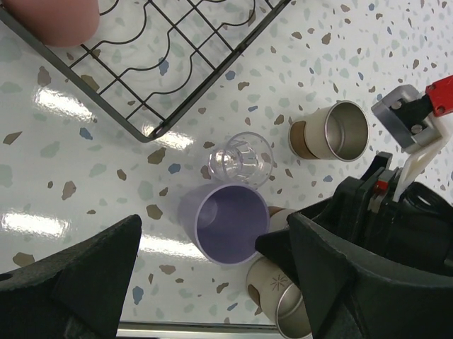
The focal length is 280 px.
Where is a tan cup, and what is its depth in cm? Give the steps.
Position in the image: (333, 133)
Edges: (289, 131), (368, 131)
Span in pixels = 368 - 289 = 79 px
Real span ≈ 10.4 cm
Depth = focal length · real span / span in pixels = 280 · 10.4 / 79 = 36.9 cm
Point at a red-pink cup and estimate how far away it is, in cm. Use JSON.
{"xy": [60, 22], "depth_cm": 22.8}
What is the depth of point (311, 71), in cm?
42.5
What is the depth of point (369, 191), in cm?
17.0
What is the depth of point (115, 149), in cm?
31.0
